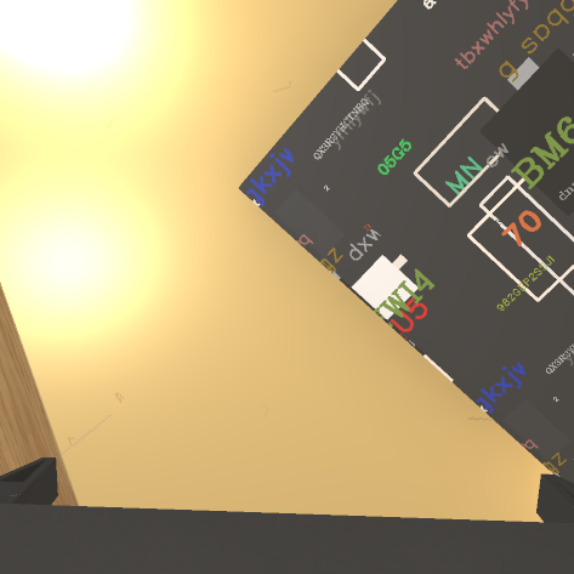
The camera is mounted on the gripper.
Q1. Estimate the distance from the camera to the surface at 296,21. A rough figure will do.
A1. From the viewpoint of this photo, the surface at 296,21 is 17cm away.

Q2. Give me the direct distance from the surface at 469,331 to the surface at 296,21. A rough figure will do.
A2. Between the surface at 469,331 and the surface at 296,21, the distance is 12cm.

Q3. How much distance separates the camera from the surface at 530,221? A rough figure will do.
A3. Relative to the camera, the surface at 530,221 sits at a depth of 16cm.

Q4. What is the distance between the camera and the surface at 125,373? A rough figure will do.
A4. The distance between the lens and the surface at 125,373 is 20cm.

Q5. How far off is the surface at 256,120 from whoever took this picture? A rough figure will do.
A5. The surface at 256,120 appears at a camera distance of 18cm.

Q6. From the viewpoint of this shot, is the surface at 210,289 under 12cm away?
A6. no

